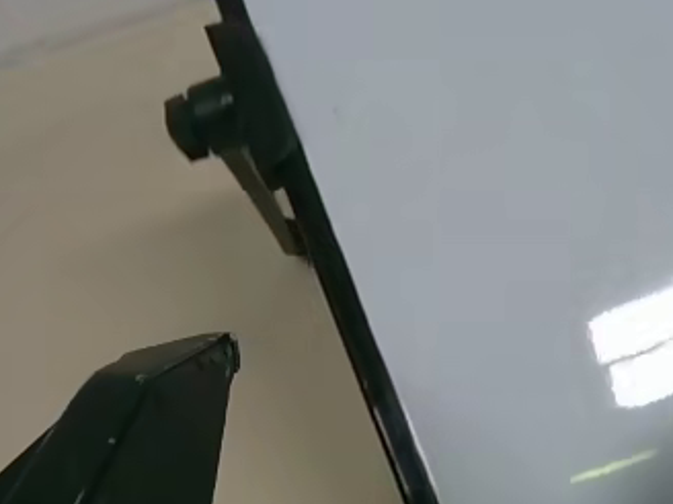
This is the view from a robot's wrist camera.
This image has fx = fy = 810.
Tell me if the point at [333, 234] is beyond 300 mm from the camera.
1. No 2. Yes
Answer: 1
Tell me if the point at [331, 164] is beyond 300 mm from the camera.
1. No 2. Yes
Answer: 1
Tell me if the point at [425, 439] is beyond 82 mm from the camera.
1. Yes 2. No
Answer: 1
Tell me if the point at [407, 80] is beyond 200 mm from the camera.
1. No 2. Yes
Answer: 1
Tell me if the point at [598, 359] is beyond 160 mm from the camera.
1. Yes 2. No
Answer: 2
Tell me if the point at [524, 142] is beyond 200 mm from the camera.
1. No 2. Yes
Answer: 1
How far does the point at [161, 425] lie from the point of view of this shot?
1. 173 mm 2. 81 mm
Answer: 2
